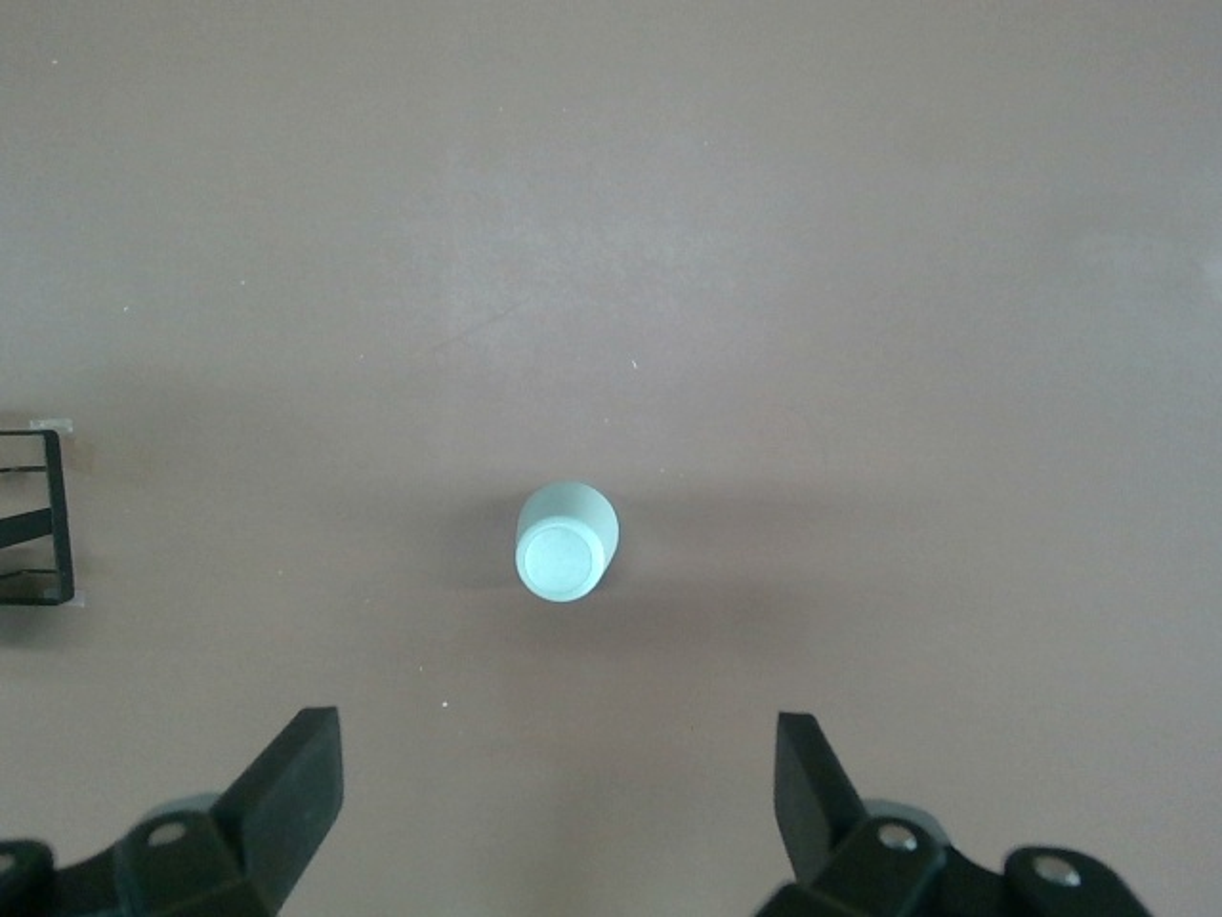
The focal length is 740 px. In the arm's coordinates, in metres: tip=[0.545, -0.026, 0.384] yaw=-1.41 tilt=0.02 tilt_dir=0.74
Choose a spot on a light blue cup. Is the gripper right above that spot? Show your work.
Light blue cup: pixel (566, 520)
Where the gripper would land: (600, 488)
Offset right in the picture ≈ -0.021 m
Offset up in the picture ≈ -0.009 m
Picture right, in the arm's axes = (cos(yaw), sin(yaw)) = (cos(-1.41), sin(-1.41)) = (0.160, -0.987)
Picture up, in the arm's axes = (-sin(yaw), cos(yaw)) = (0.987, 0.160)
Move = offset right · picture right + offset up · picture up = -0.021 · (0.160, -0.987) + (-0.009) · (0.987, 0.160) = (-0.012, 0.019) m
Target = tip + move = (0.545, -0.026) + (-0.012, 0.019) = (0.533, -0.007) m
Length of the move = √((-0.012)² + 0.019²) = 0.022 m
Lined up (within 0.02 m)? 0.022 ≥ 0.02, so no
